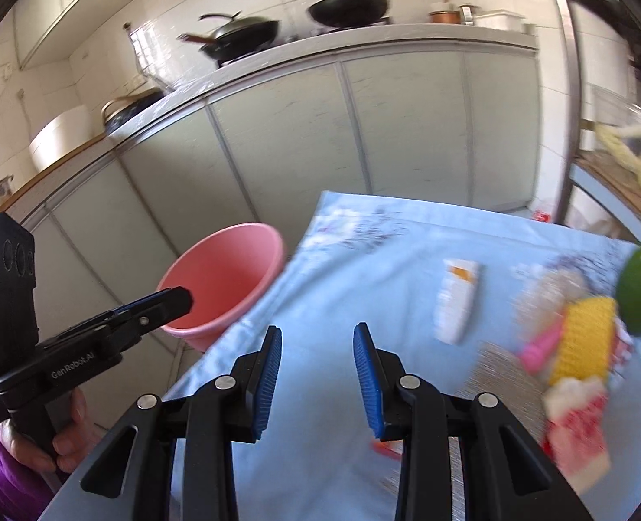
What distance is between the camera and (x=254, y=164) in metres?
0.776

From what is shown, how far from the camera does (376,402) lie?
0.236ft

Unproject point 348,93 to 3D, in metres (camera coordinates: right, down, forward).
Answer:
(0.080, -0.476, 0.653)

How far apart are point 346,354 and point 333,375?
0.078 ft

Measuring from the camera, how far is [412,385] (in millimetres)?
74

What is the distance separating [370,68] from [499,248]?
633mm

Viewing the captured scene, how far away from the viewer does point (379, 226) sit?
0.343 meters

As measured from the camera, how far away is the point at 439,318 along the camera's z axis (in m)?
0.228

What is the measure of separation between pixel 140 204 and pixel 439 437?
101.6 cm

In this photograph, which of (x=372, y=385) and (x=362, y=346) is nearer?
(x=372, y=385)

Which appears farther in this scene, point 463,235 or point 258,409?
point 463,235

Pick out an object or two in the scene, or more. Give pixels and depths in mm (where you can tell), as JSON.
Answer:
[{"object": "small copper pot", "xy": [443, 14]}, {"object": "light worktop", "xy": [359, 37], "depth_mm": 532}]

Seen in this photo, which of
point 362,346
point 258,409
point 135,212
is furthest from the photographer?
point 135,212

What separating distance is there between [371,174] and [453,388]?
0.756 meters

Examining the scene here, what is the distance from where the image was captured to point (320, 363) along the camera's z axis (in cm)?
23.3

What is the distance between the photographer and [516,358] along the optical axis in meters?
0.150

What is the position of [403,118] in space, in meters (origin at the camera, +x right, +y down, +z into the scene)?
(0.254, -0.434, 0.706)

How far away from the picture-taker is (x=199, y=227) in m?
0.900
